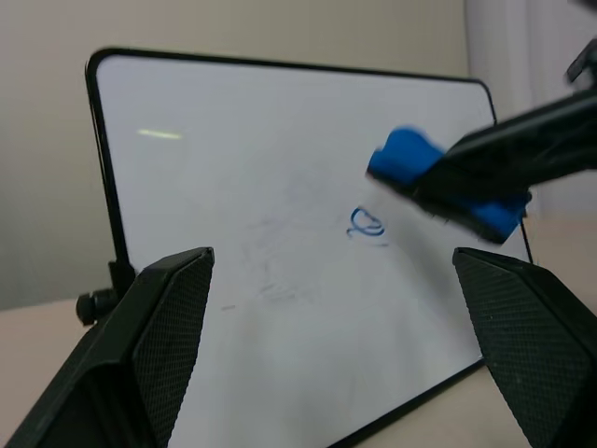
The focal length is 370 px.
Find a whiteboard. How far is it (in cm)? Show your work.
Position in the image: (281, 243)
Edge pixels: (279, 63), (365, 426)
Apparent span = √((365 - 279)² + (426 - 63)²) = 373 px
Real span ≈ 22.9 cm
Depth = focal length × real span / apparent span = 370 × 22.9 / 373 = 22.7 cm
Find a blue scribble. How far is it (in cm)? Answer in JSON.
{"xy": [366, 225], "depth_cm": 24.2}
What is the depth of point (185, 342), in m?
0.08
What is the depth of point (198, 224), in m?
0.19
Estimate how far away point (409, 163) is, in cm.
14.8
